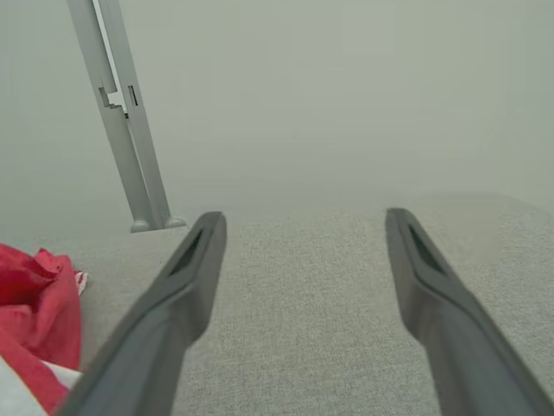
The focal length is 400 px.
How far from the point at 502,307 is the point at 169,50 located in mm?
622

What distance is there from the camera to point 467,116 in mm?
788

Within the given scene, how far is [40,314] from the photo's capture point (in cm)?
26.8

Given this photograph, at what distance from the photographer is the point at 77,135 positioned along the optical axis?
73.7 cm

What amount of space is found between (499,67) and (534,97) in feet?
0.358

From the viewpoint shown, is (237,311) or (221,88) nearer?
(237,311)

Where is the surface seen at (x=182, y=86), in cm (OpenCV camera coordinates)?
(-16.7, -21.5, 70.6)

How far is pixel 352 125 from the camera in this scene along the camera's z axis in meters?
0.770

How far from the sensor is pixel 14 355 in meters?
0.197

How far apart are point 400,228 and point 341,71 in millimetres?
681

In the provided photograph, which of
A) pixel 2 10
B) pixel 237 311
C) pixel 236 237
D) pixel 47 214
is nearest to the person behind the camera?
pixel 237 311

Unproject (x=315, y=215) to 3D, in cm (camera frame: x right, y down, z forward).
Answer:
(4.6, 0.9, 47.8)

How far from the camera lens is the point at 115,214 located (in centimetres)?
81.3

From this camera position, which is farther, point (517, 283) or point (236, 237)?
point (236, 237)

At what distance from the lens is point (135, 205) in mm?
808

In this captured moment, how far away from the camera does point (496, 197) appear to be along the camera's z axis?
495mm

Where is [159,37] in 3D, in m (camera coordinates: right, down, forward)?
(-0.198, -0.287, 0.667)

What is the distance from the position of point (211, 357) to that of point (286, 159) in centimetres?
54.0

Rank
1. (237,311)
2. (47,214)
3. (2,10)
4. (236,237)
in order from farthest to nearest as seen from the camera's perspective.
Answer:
1. (47,214)
2. (2,10)
3. (236,237)
4. (237,311)

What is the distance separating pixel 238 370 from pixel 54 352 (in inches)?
4.64

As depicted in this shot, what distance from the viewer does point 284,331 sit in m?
0.305

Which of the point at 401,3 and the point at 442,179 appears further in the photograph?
the point at 442,179

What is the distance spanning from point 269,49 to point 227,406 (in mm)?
596
